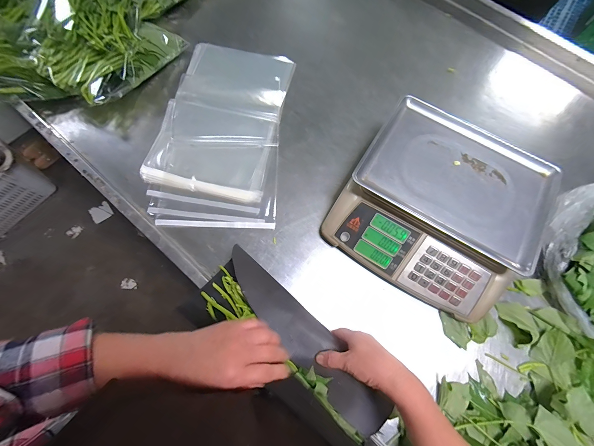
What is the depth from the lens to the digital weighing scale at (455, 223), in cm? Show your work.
Edges: (357, 163), (538, 258)
Physical size across the view ≈ 41.6 cm
Apparent size = √((538 − 357)² + (258 − 163)²) = 204 px
Focal length ≈ 260 px
Distance from the camera = focal length × physical size ÷ apparent size = 260 × 41.6 ÷ 204 = 53.0 cm
